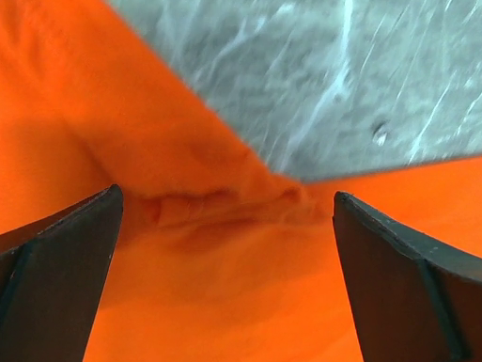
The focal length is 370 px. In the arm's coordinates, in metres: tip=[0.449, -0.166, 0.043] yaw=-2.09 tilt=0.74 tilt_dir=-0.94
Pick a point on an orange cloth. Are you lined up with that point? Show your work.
Orange cloth: at (61, 109)
Going straight down, the gripper lands at: (215, 187)
Error right in the image ≈ -0.061 m
Error up in the image ≈ 0.036 m
Image right, in the arm's axes = (cos(yaw), sin(yaw)) = (cos(-2.09), sin(-2.09)) = (-0.496, -0.868)
Image up, in the arm's axes = (-sin(yaw), cos(yaw)) = (0.868, -0.496)
Move = error right × image right + error up × image up = -0.061 × (-0.496, -0.868) + 0.036 × (0.868, -0.496) = (0.062, 0.035) m
New position = tip + move = (0.449, -0.166) + (0.062, 0.035) = (0.511, -0.131) m
Distance to move = √(0.062² + 0.035²) = 0.071 m
Lined up (within 0.02 m)? 0.071 ≥ 0.02, so no
